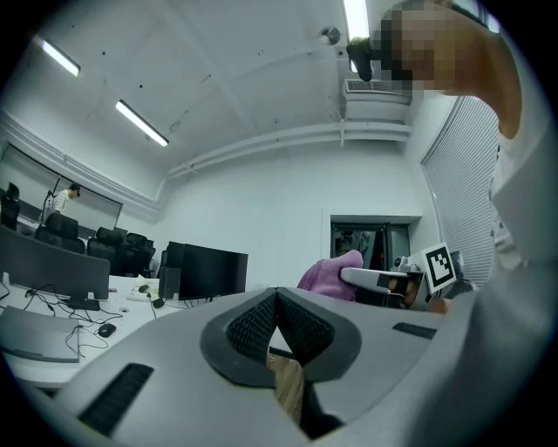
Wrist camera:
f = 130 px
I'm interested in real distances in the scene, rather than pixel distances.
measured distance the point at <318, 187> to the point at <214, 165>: 246 cm
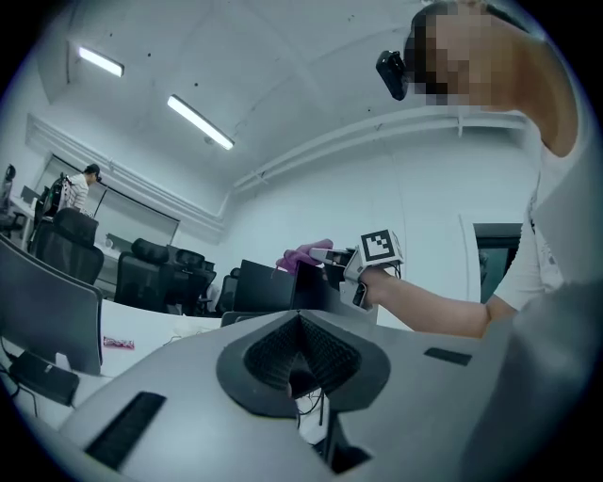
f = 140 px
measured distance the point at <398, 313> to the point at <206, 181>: 385 cm
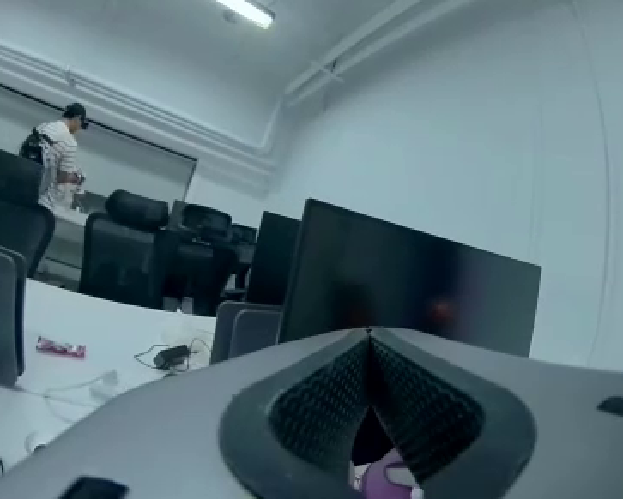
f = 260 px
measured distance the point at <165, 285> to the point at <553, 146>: 217 cm
